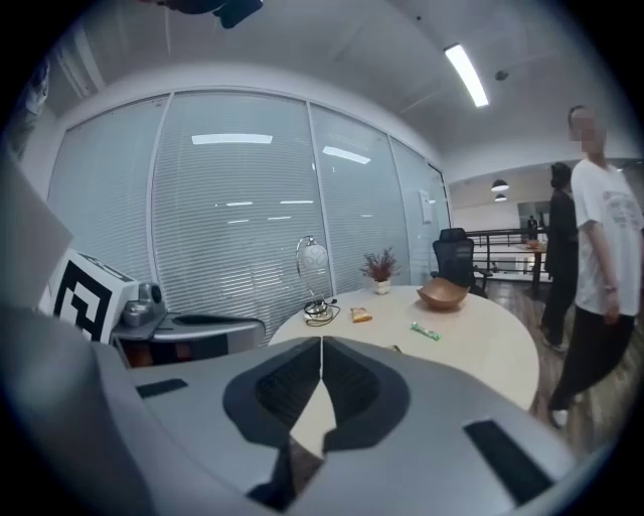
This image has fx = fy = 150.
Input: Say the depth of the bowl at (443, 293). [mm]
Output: 610 millimetres
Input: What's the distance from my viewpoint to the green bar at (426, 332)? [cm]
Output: 42.2 centimetres
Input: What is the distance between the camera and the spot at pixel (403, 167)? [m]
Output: 1.625 metres
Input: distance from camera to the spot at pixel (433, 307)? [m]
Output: 0.575 metres
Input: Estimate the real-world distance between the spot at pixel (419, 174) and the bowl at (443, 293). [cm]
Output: 208.8 centimetres
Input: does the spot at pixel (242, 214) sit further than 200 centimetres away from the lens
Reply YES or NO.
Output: NO
